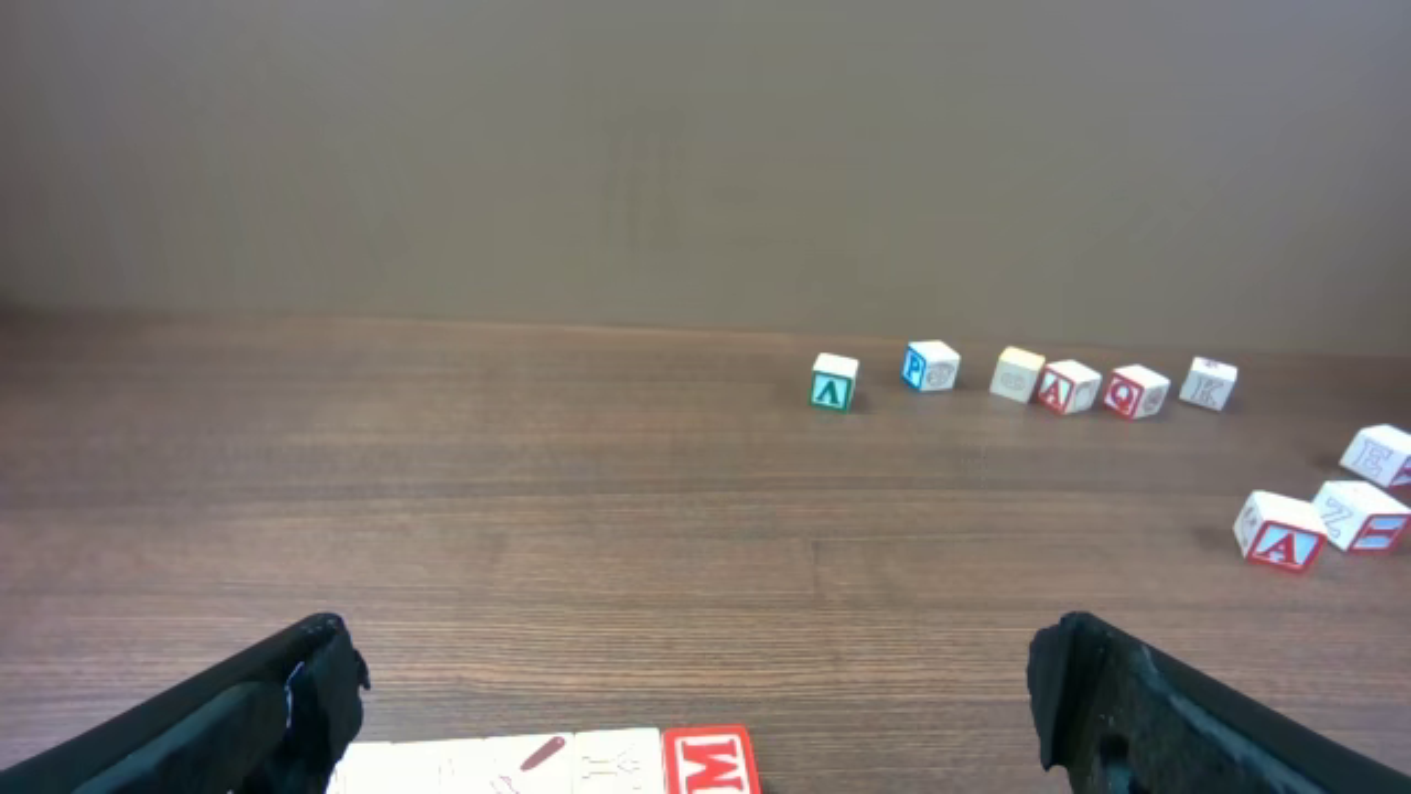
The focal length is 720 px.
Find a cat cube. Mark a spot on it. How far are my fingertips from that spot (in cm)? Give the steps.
Where the fingertips would meet: at (699, 652), depth ~ 9.5 cm
Cat cube: at (929, 362), depth ~ 53.3 cm
Forward = object depth - fingertip depth = 53.3 - 9.5 = 43.8 cm
Right of the fingertips ~ 16.7 cm
Down from the fingertips ~ -6.0 cm
Total distance = sqrt(forward**2 + right**2 + down**2) = sqrt(43.8**2 + 16.7**2 + (-6.0)**2) = 47.3 cm
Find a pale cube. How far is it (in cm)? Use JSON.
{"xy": [1017, 371], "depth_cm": 53.8}
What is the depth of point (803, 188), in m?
0.56
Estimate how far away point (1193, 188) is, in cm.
58.3
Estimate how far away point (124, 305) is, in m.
0.57
